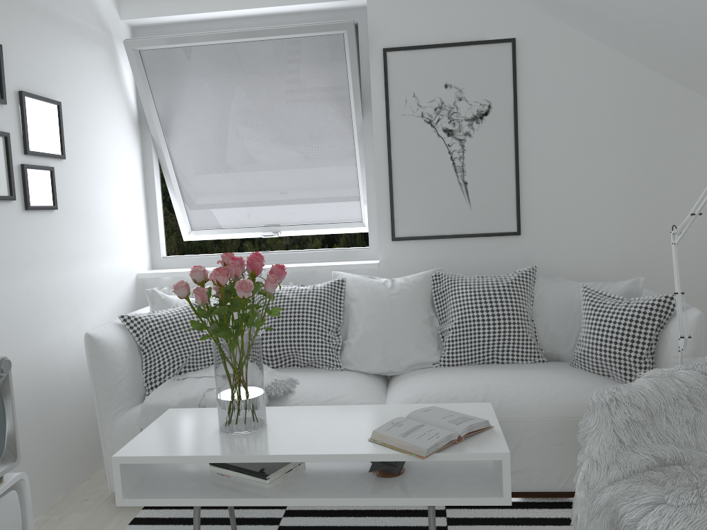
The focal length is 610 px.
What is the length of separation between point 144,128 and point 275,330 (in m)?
1.59

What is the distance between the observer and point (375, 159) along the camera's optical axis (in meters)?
3.47

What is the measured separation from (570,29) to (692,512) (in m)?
2.65

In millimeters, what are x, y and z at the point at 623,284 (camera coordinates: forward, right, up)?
(2832, 1247, -91)

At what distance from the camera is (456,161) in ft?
11.2

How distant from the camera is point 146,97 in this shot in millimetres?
3592

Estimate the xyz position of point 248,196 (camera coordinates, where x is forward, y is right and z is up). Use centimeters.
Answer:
(398, -68, 45)

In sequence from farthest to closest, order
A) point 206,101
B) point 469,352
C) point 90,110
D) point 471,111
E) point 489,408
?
point 206,101 > point 471,111 > point 90,110 > point 469,352 > point 489,408

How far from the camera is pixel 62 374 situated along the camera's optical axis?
2.81 metres

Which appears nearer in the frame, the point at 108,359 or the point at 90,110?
the point at 108,359

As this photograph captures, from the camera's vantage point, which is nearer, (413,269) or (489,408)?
(489,408)

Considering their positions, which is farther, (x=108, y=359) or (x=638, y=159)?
(x=638, y=159)

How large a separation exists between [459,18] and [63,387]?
9.05 ft

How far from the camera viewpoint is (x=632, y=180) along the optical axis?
11.0 ft

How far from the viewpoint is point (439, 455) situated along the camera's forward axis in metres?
1.79

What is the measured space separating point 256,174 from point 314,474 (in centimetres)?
231

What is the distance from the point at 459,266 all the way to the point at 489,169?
0.57 meters

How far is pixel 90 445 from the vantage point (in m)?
3.02

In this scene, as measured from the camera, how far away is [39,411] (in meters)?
2.63

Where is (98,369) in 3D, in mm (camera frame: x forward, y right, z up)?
(2646, -1103, -452)

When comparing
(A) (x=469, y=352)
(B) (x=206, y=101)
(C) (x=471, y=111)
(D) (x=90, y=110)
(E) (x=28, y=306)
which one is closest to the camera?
(E) (x=28, y=306)

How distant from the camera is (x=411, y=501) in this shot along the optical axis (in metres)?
1.81

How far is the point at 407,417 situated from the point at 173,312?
57.4 inches
